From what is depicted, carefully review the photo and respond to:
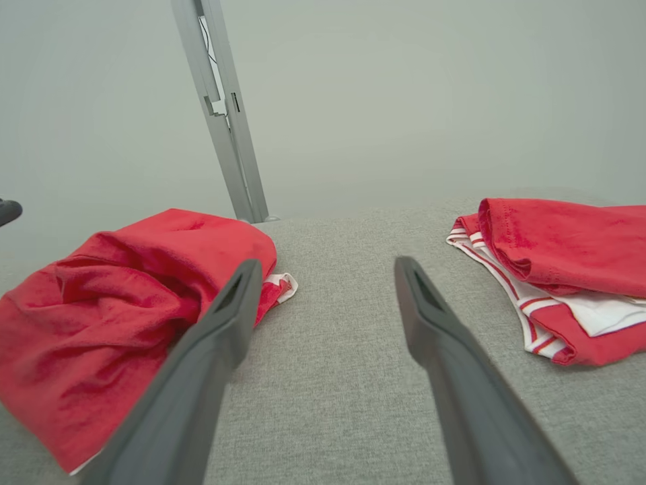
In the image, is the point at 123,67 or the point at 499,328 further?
the point at 123,67

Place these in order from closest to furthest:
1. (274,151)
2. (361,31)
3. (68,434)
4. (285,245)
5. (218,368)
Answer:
(218,368), (68,434), (285,245), (361,31), (274,151)

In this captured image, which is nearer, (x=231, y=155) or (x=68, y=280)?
(x=68, y=280)

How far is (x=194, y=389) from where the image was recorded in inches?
2.59

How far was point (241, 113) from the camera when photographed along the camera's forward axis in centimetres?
64.5

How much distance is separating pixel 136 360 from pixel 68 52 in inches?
25.99

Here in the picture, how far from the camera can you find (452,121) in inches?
25.93

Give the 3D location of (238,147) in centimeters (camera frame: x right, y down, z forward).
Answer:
(-17.3, -19.6, 67.9)

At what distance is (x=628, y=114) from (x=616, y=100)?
0.05m

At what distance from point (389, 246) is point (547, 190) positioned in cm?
26.0

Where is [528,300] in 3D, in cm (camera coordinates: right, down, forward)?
(15.0, 4.2, 24.4)

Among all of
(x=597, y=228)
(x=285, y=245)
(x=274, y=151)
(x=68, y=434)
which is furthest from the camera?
(x=274, y=151)

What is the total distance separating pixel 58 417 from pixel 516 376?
0.27 metres

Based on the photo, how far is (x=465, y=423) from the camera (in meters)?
0.06

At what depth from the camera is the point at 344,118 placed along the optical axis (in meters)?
0.65

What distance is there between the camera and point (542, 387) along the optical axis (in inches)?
7.90

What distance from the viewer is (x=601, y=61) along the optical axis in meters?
0.61

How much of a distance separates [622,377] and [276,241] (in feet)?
1.03

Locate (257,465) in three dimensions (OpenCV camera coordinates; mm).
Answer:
(-36, 123, 181)

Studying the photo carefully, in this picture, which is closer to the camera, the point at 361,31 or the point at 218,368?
the point at 218,368

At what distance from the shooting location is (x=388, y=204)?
2.452 ft

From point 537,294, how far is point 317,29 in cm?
55.2

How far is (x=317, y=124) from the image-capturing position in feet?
2.16
